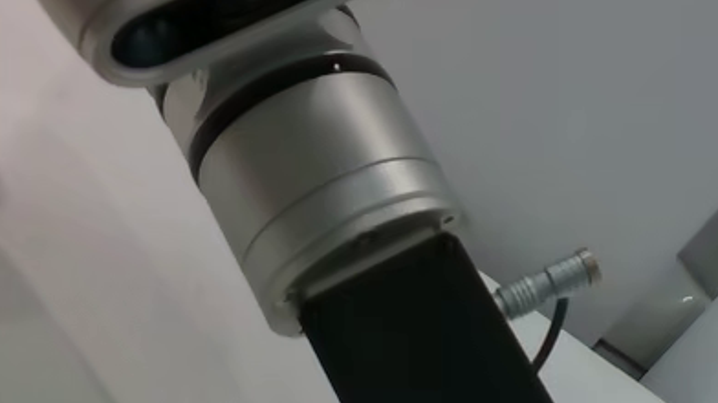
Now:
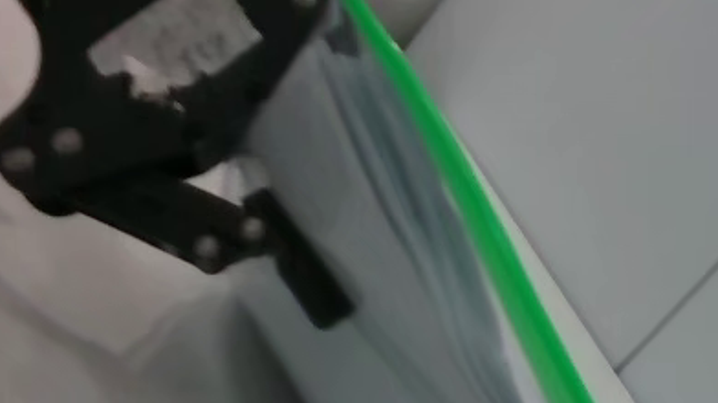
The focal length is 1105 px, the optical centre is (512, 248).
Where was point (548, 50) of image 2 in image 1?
out of view
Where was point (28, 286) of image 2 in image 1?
out of view
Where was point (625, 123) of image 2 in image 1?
out of view
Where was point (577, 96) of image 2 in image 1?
out of view
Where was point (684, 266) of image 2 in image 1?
out of view
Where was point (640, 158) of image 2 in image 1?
out of view
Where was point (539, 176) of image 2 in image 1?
out of view
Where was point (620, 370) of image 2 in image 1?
out of view
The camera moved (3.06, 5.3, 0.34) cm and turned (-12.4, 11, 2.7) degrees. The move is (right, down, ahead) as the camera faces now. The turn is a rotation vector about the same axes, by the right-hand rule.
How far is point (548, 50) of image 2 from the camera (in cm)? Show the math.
Same point in image 1: out of view, so can't triangulate
Estimated depth: about 73.8 cm
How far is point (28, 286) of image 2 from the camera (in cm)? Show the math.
Same point in image 1: out of view, so can't triangulate
Estimated depth: about 27.9 cm
